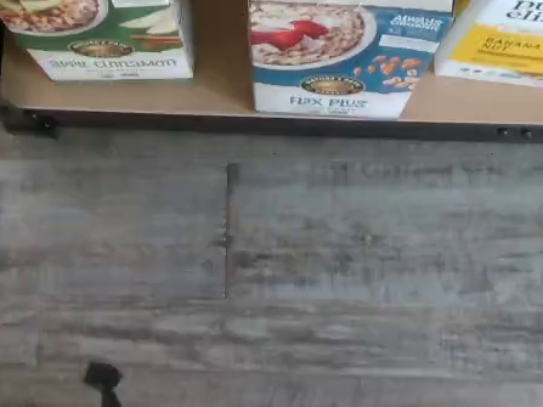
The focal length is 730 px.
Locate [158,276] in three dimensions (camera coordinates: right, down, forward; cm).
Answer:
(-10.9, 7.0, 70.3)

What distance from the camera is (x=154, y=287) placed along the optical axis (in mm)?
702

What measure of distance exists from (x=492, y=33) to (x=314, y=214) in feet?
0.811

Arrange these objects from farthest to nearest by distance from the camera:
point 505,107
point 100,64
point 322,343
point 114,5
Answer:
point 322,343 > point 505,107 > point 100,64 > point 114,5

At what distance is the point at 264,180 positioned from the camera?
28.16 inches

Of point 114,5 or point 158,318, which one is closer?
point 114,5

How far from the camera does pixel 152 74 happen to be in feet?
2.052

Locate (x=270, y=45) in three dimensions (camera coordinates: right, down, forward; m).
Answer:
(-0.001, -0.108, 0.502)

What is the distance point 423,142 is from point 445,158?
26 mm

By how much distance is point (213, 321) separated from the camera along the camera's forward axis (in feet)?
2.285

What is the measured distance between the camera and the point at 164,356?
2.275 ft

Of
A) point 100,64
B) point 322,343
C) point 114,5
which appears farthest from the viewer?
point 322,343

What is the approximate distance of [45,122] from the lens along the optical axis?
2.261 feet

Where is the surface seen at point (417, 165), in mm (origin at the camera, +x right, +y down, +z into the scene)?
(141, -36, 716)

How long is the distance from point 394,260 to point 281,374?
0.153 m

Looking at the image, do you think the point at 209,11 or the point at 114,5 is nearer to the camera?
the point at 114,5

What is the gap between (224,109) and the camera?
0.645 m

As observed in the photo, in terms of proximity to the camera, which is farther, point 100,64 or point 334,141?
point 334,141

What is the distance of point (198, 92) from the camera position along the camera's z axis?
0.646 metres

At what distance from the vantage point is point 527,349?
0.689m

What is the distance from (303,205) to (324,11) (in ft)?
0.933

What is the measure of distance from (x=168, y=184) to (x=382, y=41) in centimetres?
30.0

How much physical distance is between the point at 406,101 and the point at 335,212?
0.511ft
